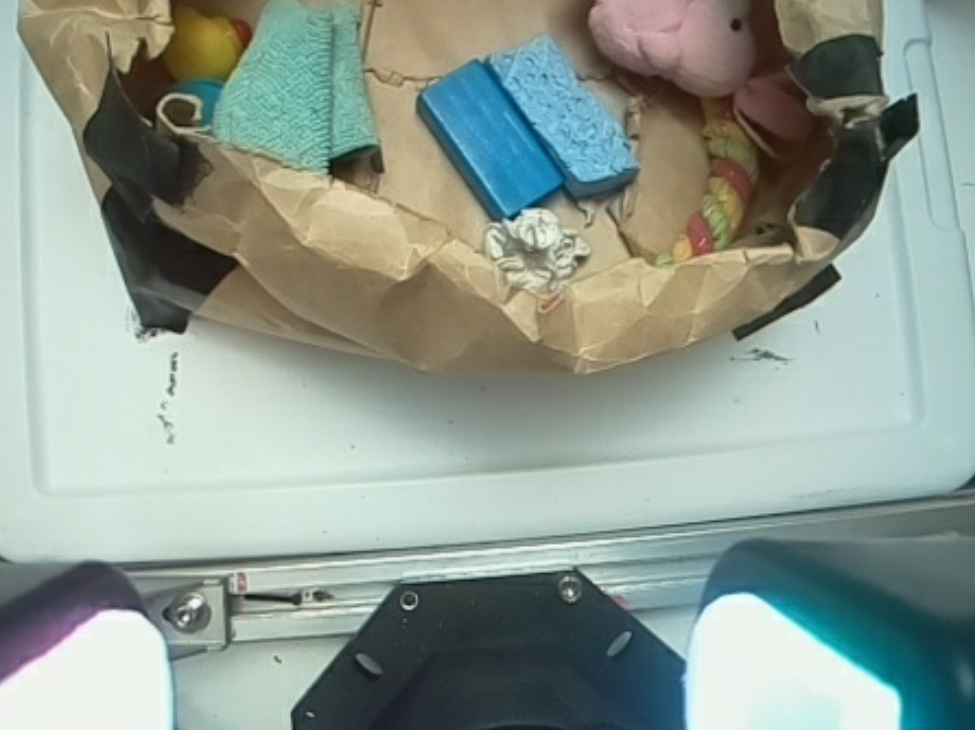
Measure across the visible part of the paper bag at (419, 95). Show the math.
True size: about 22.8 cm
Edges: (55, 95), (882, 95)
Size in pixels = 882 - 55 = 827 px
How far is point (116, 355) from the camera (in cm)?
29.7
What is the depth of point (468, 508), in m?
0.29
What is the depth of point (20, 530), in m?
0.29
